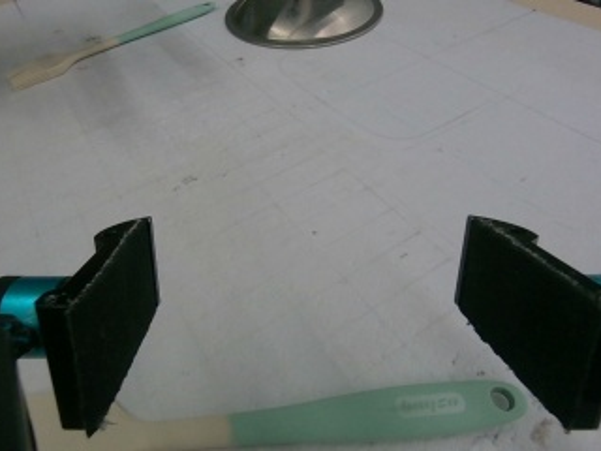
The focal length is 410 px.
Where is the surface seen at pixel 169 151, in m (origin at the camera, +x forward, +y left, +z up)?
(0.257, 0.084, 0.048)

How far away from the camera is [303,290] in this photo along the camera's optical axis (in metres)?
0.19

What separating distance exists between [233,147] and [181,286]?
4.12 inches

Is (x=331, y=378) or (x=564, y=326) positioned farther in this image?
(x=331, y=378)

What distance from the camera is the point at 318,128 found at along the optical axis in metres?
0.27

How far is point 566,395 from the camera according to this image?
0.07 metres

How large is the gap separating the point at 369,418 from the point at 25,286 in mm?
119

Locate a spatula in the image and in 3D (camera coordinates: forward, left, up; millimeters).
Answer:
(354,414), at (145, -18, -66)

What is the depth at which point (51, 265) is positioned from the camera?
19.7 centimetres

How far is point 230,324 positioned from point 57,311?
0.12m

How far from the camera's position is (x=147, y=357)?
166 millimetres

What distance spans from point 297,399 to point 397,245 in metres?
0.09

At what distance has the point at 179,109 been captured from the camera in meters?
0.29

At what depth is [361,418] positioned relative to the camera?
0.14 meters

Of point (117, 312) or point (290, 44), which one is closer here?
point (117, 312)

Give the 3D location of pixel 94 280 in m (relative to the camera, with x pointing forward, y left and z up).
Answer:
(0.067, 0.035, -0.009)

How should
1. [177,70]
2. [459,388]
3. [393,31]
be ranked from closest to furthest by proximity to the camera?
[459,388]
[177,70]
[393,31]

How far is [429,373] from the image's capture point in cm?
16.2
